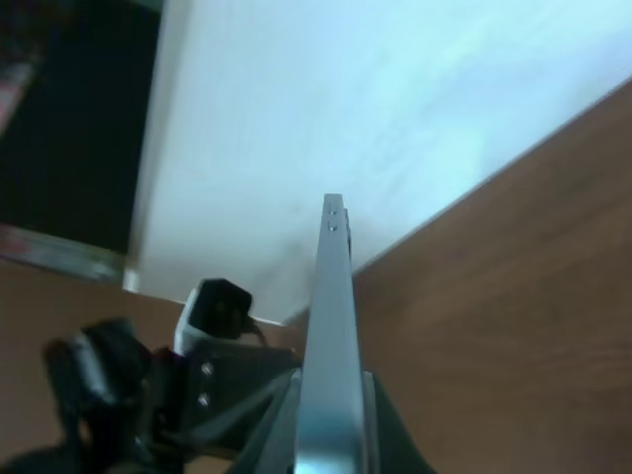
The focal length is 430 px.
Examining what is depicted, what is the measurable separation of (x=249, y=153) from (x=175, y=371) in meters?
0.290

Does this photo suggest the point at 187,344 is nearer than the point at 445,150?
Yes

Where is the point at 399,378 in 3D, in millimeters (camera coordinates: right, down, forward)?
(108, 181, 541)

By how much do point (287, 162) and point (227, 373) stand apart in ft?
0.981

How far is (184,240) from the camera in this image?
2.419 feet

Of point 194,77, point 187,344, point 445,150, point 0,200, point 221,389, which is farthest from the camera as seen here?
point 0,200

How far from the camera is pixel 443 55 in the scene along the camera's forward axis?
1.200ft

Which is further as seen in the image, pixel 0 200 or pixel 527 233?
pixel 0 200

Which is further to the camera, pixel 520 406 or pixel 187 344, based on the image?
pixel 520 406

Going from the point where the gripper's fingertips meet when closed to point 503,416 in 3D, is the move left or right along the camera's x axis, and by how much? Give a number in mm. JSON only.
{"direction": "right", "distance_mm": 165}

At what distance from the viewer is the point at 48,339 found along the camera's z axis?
0.887 m

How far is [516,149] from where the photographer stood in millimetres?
449

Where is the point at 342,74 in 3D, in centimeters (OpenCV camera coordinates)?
(2.6, -15.3, 39.9)

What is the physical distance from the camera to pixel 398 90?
1.327 ft

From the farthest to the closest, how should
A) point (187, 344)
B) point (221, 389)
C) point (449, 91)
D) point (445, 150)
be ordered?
point (445, 150)
point (449, 91)
point (187, 344)
point (221, 389)

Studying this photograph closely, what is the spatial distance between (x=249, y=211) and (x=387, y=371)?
0.976 ft

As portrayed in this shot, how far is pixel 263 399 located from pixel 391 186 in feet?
1.106

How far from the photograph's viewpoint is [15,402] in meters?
0.819

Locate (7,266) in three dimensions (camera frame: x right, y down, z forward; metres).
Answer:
(-0.653, 0.063, 0.935)

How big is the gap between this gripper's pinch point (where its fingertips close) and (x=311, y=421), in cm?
2.9

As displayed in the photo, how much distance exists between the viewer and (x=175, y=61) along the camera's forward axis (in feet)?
1.381

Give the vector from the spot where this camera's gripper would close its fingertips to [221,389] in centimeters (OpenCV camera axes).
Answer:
(-6.6, 6.4, 18.6)

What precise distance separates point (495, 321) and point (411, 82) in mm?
249

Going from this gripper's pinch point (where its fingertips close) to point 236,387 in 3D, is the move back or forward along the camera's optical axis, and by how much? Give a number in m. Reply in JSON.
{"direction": "forward", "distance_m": 0.183}

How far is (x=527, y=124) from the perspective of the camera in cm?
41.7

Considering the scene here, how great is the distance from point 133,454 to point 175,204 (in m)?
0.392

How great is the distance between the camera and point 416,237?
606mm
